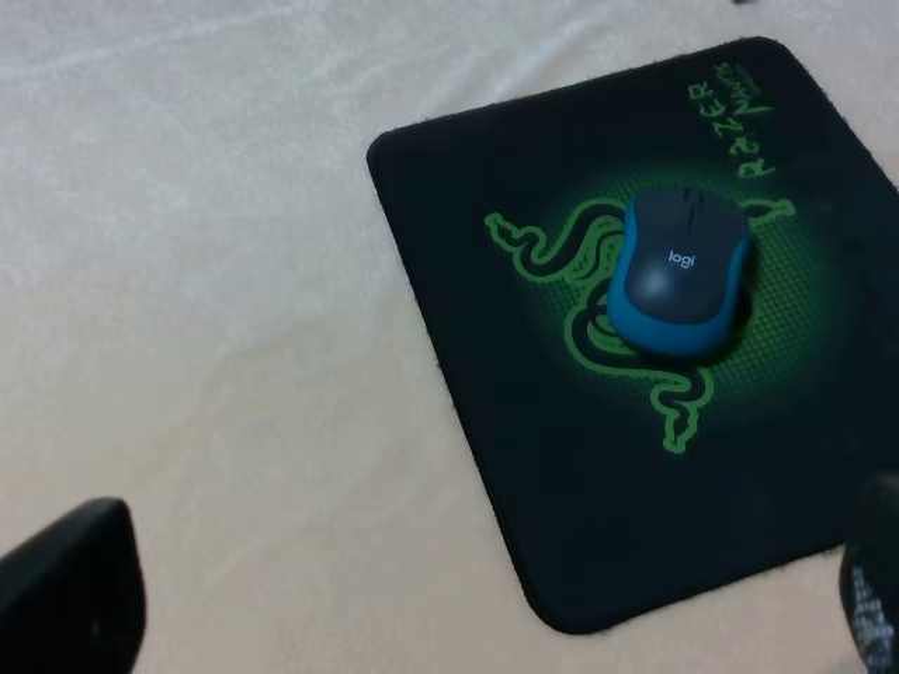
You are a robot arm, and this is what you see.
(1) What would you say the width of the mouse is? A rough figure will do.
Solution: 0.05 meters
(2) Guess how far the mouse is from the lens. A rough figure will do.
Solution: 0.37 meters
